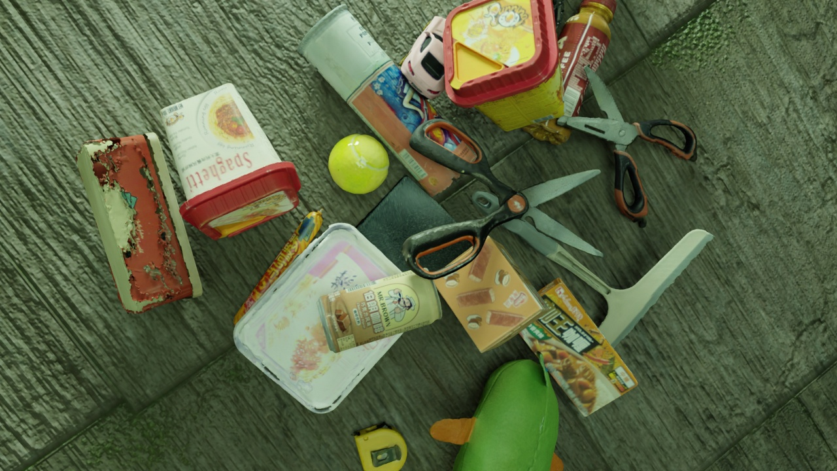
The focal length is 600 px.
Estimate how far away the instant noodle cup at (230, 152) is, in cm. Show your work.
Edge pixels: (200, 93), (252, 228)
Actual span ≈ 14.6 cm
Span in pixels = √((252 - 200)² + (228 - 93)²) = 145 px
Depth = focal length × actual span / span in pixels = 600 × 14.6 / 145 = 60.4 cm
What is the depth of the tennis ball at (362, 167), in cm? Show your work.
Edge pixels: (327, 163), (389, 163)
Actual span ≈ 6.7 cm
Span in pixels = 389 - 327 = 62 px
Depth = focal length × actual span / span in pixels = 600 × 6.7 / 62 = 64.8 cm
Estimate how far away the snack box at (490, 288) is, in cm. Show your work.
Edge pixels: (486, 239), (542, 315)
Actual span ≈ 10.1 cm
Span in pixels = √((542 - 486)² + (315 - 239)²) = 94 px
Depth = focal length × actual span / span in pixels = 600 × 10.1 / 94 = 64.5 cm
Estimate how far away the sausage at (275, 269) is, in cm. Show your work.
Edge pixels: (318, 210), (236, 323)
Actual span ≈ 15.4 cm
Span in pixels = √((318 - 236)² + (323 - 210)²) = 140 px
Depth = focal length × actual span / span in pixels = 600 × 15.4 / 140 = 66.0 cm
